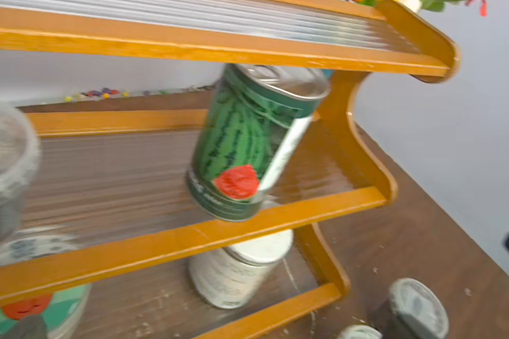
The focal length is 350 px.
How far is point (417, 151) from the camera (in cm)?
76.2
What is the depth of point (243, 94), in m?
0.23
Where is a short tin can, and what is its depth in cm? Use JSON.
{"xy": [267, 98], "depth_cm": 22.1}
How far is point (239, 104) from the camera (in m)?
0.23
